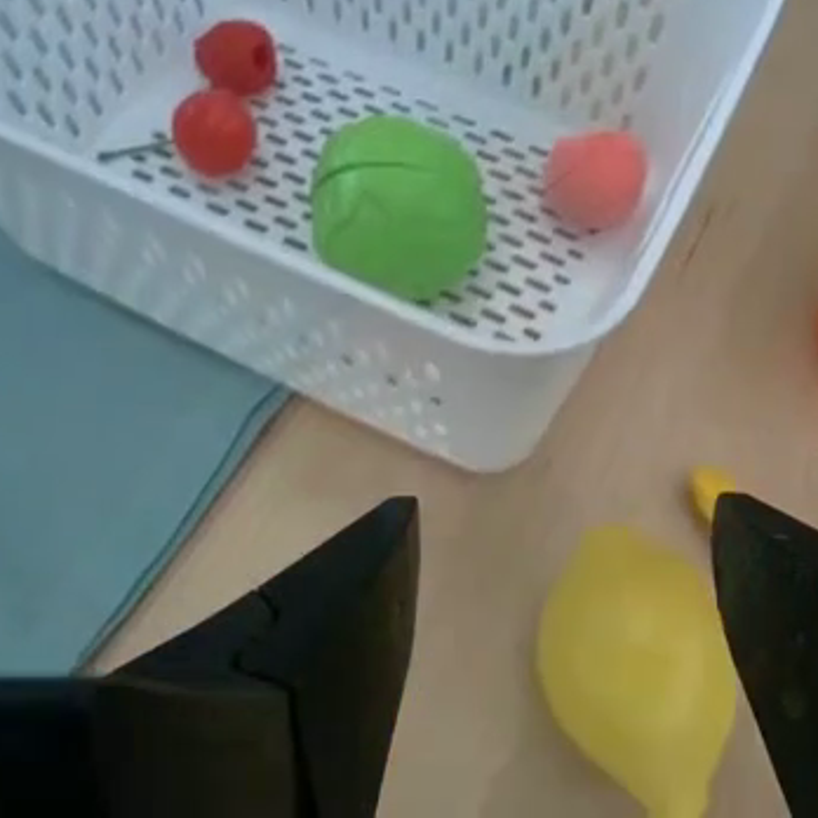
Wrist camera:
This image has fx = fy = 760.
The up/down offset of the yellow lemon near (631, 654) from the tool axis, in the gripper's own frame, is 43 mm down.
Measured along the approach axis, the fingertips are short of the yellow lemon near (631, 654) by 29 mm.
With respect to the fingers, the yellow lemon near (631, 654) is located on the right.
